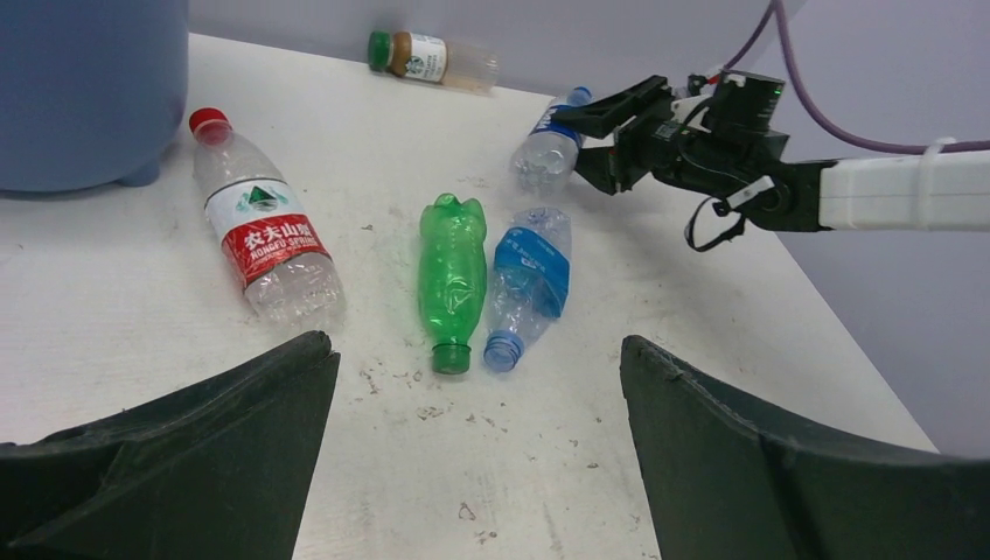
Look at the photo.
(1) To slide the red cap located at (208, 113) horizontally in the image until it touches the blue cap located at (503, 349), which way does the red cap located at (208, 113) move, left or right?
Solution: right
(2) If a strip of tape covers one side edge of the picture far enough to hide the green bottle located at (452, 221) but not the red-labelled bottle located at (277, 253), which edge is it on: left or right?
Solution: right
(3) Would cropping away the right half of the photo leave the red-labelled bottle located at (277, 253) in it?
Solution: yes
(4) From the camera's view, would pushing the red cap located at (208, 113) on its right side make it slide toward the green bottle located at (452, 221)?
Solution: no
